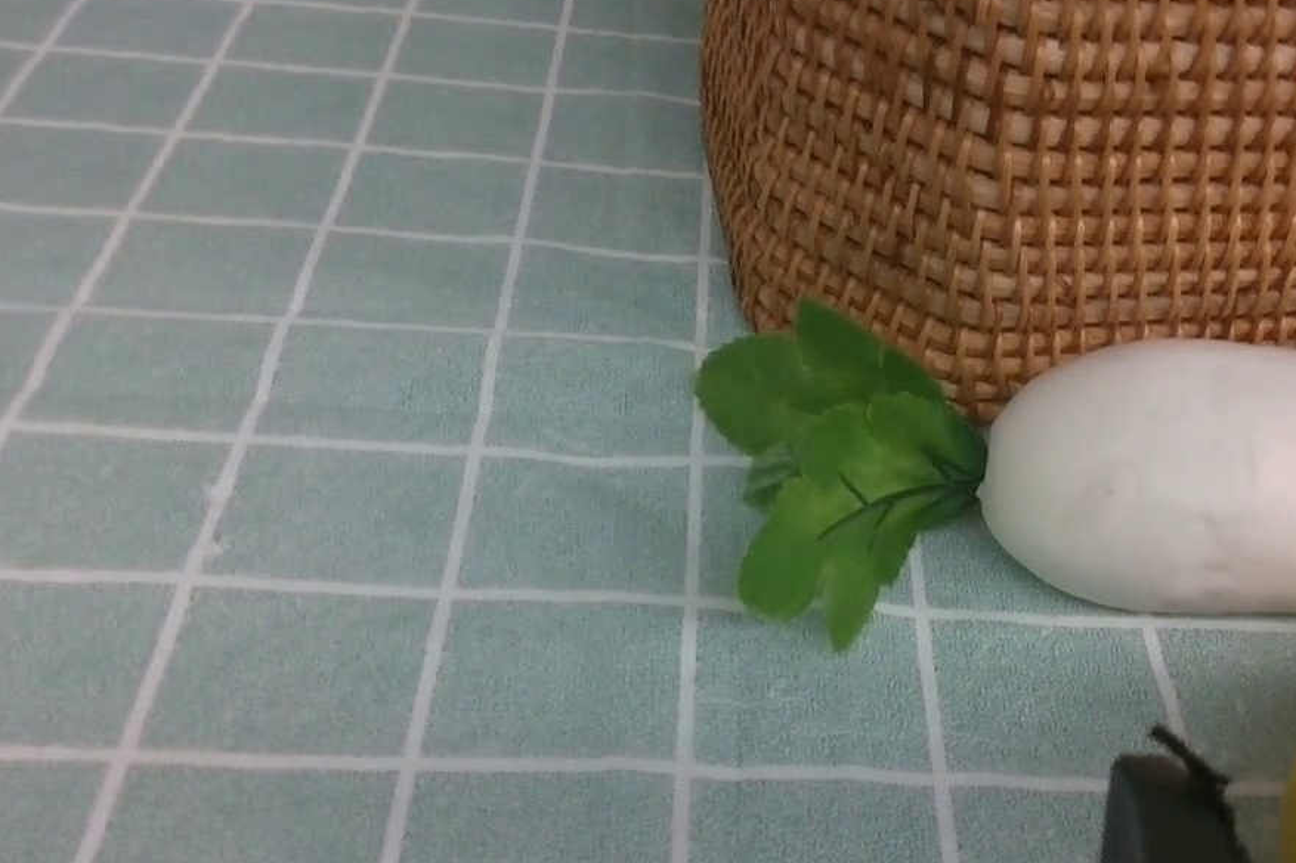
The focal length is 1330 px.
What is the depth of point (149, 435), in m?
0.281
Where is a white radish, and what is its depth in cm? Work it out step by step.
Pixel: (1234, 478)
Endpoints: (1279, 614), (1286, 349)
Apparent size = √((1286 − 1279)² + (614 − 349)²) = 265 px
Actual size ≈ 5.2 cm
Depth = focal length × actual size ÷ apparent size = 1330 × 5.2 ÷ 265 = 26.1 cm
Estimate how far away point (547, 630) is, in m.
0.255
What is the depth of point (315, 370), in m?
0.301
